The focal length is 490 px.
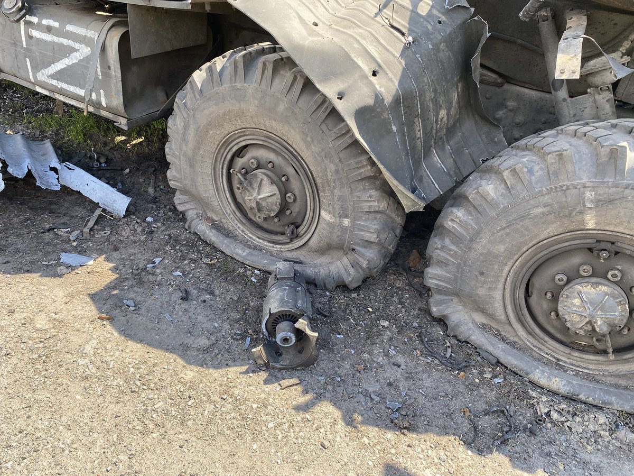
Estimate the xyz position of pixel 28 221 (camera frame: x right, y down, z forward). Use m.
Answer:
(-2.19, -0.13, 3.69)

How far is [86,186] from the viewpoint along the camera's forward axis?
387 cm

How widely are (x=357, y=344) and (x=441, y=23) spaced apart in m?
1.84

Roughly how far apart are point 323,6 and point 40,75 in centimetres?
249

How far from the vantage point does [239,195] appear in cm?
327

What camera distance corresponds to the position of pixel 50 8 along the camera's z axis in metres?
3.64

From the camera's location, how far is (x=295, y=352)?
2.62 meters

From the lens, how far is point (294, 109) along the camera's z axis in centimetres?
267

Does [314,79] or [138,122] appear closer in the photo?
[314,79]

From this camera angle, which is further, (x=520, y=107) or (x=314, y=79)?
(x=520, y=107)

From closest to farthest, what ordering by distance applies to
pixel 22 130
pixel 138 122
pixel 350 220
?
1. pixel 350 220
2. pixel 138 122
3. pixel 22 130

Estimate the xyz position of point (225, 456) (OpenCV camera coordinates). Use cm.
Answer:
(-40, 96, 214)

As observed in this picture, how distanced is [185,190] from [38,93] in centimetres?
300

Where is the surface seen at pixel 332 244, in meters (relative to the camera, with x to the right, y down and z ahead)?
(0.09, 0.04, 2.93)

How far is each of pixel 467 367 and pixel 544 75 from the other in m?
1.89

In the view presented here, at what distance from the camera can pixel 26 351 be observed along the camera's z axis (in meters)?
2.57

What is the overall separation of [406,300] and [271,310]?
3.05 ft

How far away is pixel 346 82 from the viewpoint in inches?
92.4

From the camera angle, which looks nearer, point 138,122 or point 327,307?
point 327,307

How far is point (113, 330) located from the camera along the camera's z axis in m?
2.74

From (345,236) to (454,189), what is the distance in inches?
32.3

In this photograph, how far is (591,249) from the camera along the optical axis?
2365 millimetres

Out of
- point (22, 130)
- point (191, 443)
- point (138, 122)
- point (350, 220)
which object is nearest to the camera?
point (191, 443)
